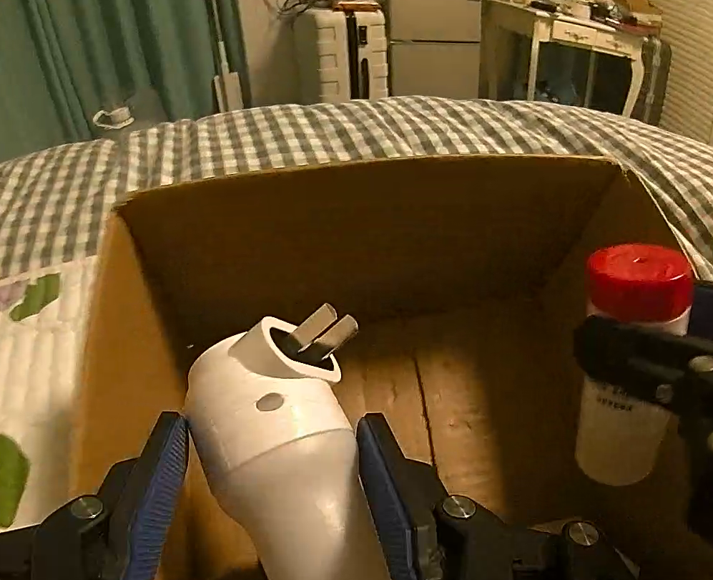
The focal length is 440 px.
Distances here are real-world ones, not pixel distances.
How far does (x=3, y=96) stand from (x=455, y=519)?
5.991 feet

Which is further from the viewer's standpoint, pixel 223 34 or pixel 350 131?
pixel 223 34

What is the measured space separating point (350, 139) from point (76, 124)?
6.437 feet

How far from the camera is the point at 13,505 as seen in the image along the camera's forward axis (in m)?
0.149

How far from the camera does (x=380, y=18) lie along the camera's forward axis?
4.614 feet

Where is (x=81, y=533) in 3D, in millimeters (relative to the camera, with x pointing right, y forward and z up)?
(-46, 57, -43)

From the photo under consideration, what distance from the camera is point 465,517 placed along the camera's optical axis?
74 millimetres

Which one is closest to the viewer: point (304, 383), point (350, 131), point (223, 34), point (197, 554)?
point (304, 383)

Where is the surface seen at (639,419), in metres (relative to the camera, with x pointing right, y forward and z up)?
(0.093, 0.115, -0.038)

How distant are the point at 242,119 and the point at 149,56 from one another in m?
1.740

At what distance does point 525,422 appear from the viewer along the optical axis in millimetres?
216

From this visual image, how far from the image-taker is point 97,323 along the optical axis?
0.362 feet

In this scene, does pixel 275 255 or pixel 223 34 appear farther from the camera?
pixel 223 34

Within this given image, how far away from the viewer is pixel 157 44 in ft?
5.261

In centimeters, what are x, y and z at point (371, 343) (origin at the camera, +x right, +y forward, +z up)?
(0.8, 23.5, -2.8)

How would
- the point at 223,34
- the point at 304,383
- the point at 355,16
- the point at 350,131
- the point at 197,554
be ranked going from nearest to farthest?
the point at 304,383
the point at 197,554
the point at 350,131
the point at 355,16
the point at 223,34

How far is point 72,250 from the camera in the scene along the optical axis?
0.268m

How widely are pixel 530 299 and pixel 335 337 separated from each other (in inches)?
6.93

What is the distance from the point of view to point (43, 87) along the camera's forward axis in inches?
57.58

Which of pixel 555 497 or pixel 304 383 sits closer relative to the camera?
pixel 304 383

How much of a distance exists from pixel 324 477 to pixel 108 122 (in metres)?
1.501

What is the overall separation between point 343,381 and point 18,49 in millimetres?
1960

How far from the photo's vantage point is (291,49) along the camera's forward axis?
5.869 ft
